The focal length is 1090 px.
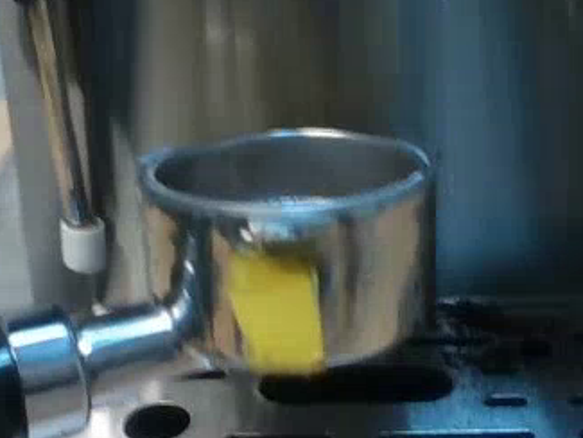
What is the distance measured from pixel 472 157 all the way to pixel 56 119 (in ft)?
0.407

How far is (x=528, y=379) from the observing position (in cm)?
31.6

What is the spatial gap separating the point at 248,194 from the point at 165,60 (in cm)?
9.6

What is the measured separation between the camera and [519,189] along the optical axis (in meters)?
0.337

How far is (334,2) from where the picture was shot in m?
0.316

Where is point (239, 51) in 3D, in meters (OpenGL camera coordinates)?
(-0.015, 0.049, -0.324)

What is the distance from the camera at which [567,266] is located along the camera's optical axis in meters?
0.346

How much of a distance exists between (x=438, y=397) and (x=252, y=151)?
0.355ft

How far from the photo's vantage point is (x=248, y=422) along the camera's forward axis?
0.306 meters

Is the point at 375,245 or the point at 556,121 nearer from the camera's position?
the point at 375,245

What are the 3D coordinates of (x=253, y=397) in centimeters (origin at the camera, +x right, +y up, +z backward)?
(-1.1, -5.2, -31.7)

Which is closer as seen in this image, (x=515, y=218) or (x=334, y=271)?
(x=334, y=271)

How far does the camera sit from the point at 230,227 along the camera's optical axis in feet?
0.650

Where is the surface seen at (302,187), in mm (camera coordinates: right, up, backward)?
(2, 7, -247)

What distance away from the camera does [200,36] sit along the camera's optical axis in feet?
1.058

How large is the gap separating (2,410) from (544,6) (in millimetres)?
192

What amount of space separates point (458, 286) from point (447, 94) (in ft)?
0.214

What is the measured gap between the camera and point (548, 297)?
0.351m

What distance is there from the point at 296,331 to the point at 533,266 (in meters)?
0.163

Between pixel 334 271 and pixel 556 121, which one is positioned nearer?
pixel 334 271

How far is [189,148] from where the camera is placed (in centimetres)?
23.6
